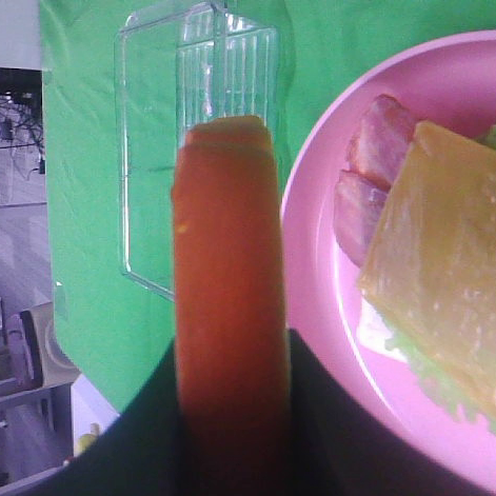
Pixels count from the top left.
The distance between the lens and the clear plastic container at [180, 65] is 425 millimeters.
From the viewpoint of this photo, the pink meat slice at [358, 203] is 262 millimeters away.
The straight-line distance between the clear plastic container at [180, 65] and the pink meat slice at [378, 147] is 228 millimeters.
